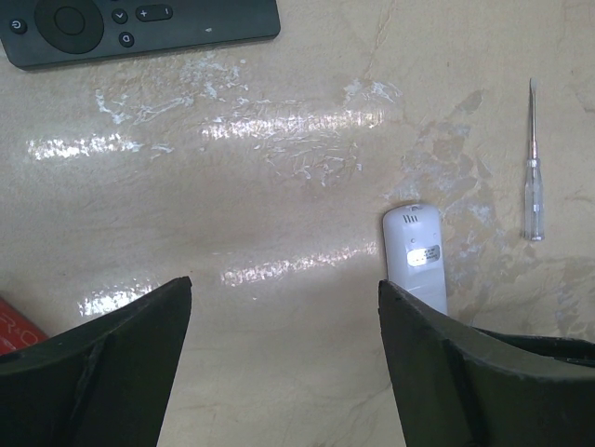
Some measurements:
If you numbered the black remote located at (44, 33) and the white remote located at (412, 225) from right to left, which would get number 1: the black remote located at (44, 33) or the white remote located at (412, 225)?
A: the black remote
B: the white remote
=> B
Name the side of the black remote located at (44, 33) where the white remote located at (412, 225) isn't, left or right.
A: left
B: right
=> A
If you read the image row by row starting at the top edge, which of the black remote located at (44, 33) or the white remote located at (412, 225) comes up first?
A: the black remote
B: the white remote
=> A
